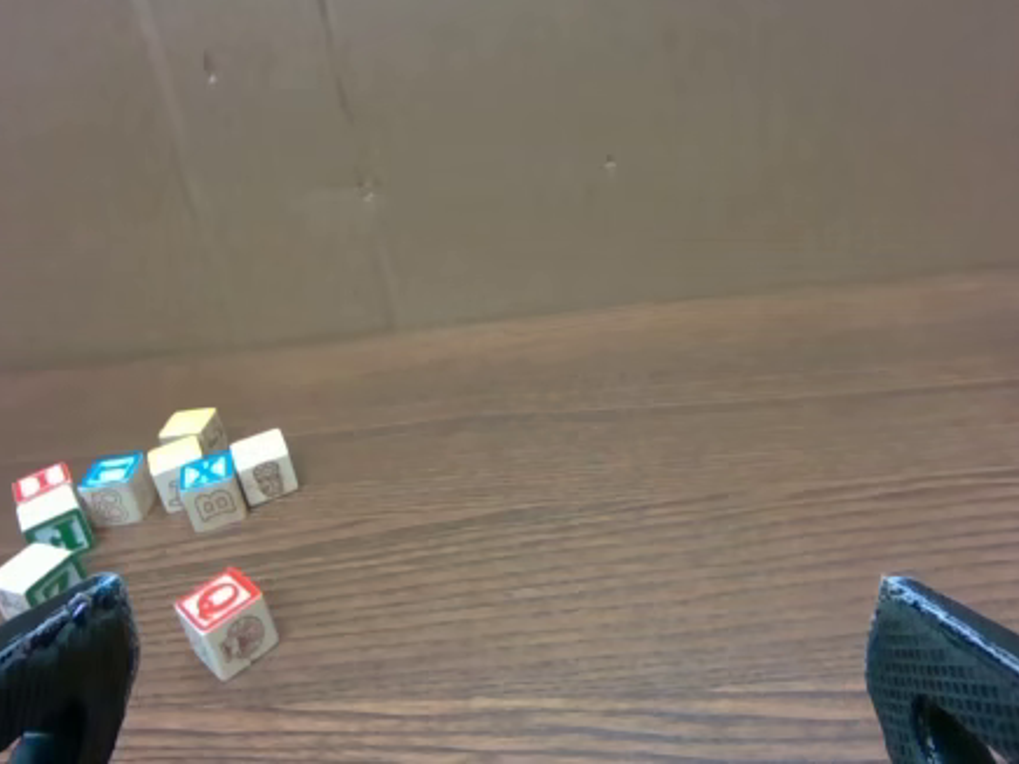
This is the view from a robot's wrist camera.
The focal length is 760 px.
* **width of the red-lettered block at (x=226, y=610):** 1.4 inches
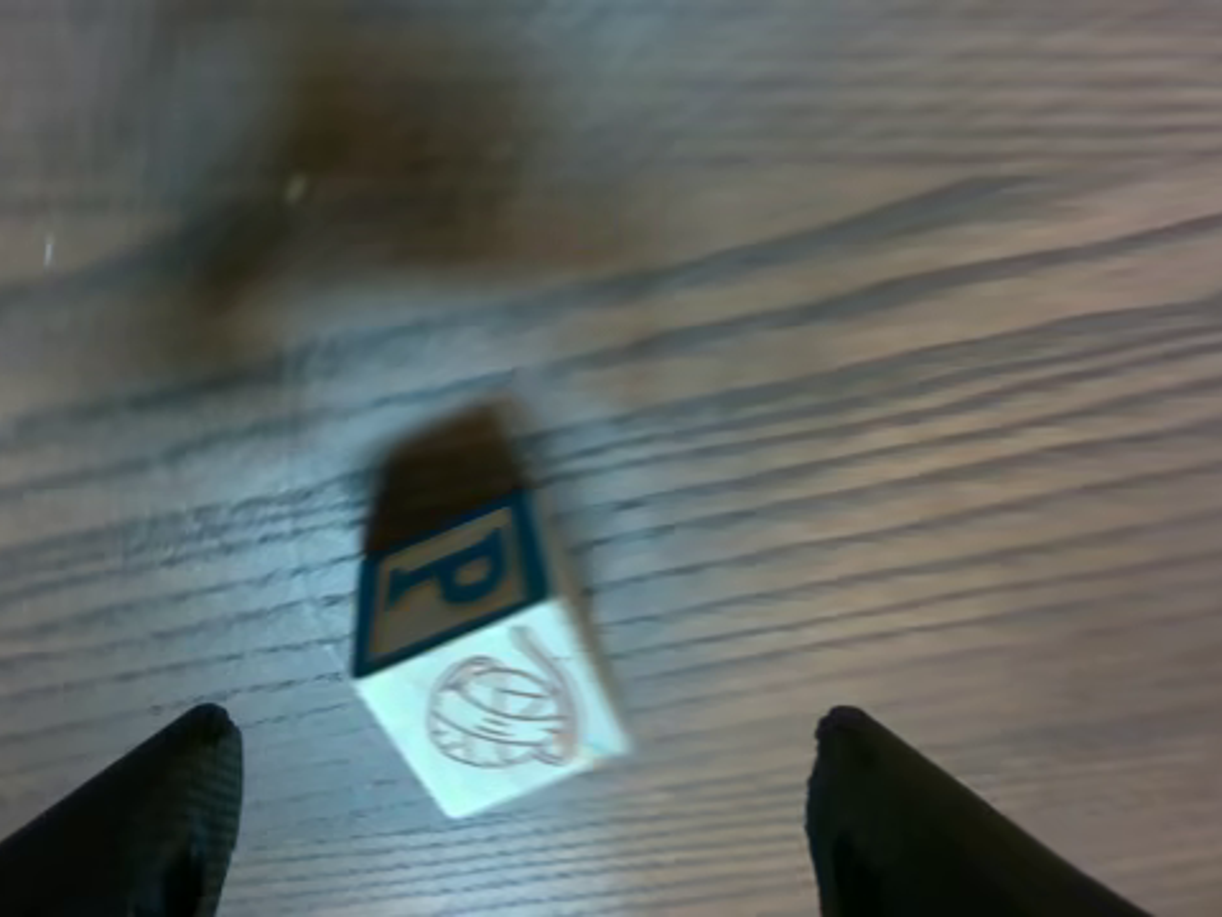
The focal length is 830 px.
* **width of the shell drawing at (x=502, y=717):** 0.8 inches
